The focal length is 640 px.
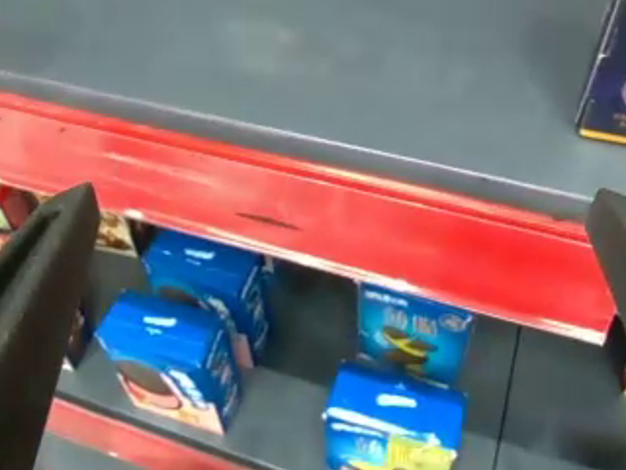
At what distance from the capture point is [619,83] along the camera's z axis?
0.207m

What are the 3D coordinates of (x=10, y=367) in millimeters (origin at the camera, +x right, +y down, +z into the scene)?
(-40, 17, 83)

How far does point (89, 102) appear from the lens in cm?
25.5

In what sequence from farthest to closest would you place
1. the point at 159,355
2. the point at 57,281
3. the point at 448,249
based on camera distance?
the point at 159,355
the point at 448,249
the point at 57,281

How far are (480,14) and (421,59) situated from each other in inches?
1.64

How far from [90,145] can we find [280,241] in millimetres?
87

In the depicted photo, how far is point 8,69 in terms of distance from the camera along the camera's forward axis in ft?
0.881

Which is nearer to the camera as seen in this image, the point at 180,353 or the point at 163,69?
the point at 163,69

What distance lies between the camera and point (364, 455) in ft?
1.662

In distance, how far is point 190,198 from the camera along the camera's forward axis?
0.833ft

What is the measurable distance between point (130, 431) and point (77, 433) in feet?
0.239

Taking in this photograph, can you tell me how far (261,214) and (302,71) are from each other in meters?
0.062

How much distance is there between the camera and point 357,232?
0.235 m

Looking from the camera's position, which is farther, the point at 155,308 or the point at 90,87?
the point at 155,308

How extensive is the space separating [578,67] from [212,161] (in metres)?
0.148

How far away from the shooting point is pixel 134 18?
0.957 feet

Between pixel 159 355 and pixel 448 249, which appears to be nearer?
pixel 448 249

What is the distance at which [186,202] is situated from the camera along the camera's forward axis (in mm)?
255

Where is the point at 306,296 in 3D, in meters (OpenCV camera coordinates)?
(-0.007, 0.065, 0.674)

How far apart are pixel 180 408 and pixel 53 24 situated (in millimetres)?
363

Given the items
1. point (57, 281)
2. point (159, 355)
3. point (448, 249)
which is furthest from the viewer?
point (159, 355)

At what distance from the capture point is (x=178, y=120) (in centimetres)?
24.5

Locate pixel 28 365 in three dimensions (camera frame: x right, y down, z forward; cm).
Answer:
(-4.0, 1.8, 8.9)
